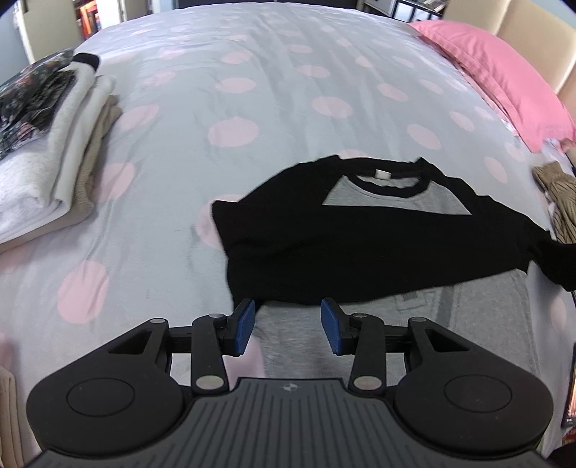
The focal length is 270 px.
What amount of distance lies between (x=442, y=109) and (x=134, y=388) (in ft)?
2.21

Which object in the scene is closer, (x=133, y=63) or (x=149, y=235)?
(x=149, y=235)

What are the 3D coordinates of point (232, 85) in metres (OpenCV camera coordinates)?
(-0.104, -0.283, 0.425)

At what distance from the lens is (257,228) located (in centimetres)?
25.4

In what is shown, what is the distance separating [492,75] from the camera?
576 millimetres

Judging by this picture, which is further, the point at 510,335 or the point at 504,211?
the point at 504,211

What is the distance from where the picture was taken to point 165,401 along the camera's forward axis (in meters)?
0.05

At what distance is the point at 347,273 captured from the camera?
0.819 feet

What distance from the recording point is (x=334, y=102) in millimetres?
426

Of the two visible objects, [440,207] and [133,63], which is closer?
[440,207]

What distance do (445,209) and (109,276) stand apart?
0.41 m

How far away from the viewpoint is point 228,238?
0.25m

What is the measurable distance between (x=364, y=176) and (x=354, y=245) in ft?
0.37

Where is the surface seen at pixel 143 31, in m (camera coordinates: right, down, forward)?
(-0.535, -0.761, 0.642)

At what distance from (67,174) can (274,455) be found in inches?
12.38

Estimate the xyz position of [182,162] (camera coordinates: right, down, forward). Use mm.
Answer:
(-138, -100, 317)

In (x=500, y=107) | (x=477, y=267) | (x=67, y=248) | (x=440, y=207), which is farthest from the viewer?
(x=500, y=107)

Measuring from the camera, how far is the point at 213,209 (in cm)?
26.0

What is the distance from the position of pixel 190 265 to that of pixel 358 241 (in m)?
0.17

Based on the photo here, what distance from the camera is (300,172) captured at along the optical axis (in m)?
0.30

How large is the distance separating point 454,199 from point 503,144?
1.240ft

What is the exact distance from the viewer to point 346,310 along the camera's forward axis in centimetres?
24.4

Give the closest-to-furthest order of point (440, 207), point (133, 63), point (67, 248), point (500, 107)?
point (67, 248), point (440, 207), point (133, 63), point (500, 107)
